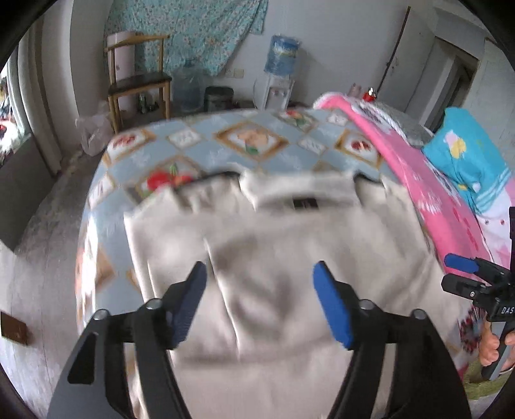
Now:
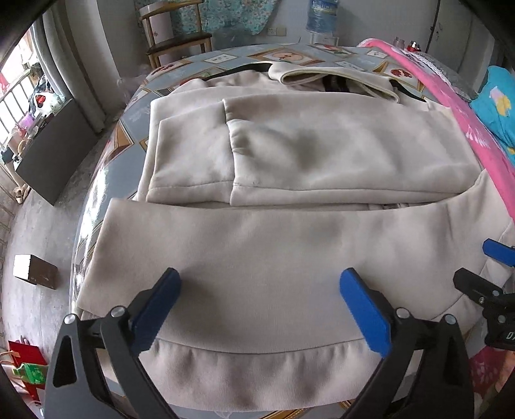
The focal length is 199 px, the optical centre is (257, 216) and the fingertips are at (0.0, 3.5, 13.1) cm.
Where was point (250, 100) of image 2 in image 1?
[232, 244]
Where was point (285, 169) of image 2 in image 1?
[270, 326]
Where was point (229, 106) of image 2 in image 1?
[214, 255]
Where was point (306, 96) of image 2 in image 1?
[279, 227]
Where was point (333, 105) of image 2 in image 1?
[303, 230]
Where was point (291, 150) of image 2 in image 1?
[272, 305]
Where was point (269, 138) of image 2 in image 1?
[255, 297]
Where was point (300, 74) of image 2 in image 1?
[273, 199]
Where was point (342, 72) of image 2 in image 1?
[311, 189]
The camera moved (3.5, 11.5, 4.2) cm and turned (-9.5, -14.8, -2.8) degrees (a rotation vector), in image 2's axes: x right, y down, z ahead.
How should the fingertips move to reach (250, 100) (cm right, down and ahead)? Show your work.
Match in image 1: (232, 244)
Lens distortion: too large to triangulate
Depth ~ 18.1 cm
Right of the camera ~ -0.7 cm
Down from the camera ~ -12.1 cm
From the fingertips = (right, down, depth) - fingertips = (-0.7, -12.1, 18.1) - (0.0, 3.5, 13.1) = (-0.7, -15.6, 5.0) cm
Between the fingers? no
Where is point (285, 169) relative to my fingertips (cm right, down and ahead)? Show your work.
Match in image 1: (270, 326)
Lens distortion: too large to triangulate
Depth ~ 14.2 cm
Right of the camera = (x - centre x) * depth / focal length = (285 - 257) * 14.2 / 199 = 2.0 cm
Down from the camera = (y - centre y) * depth / focal length = (169 - 216) * 14.2 / 199 = -3.4 cm
From the fingertips = (right, down, depth) - fingertips = (2.0, -3.4, 14.2) - (0.0, 3.5, 13.1) = (2.0, -6.9, 1.1) cm
Between the fingers? no
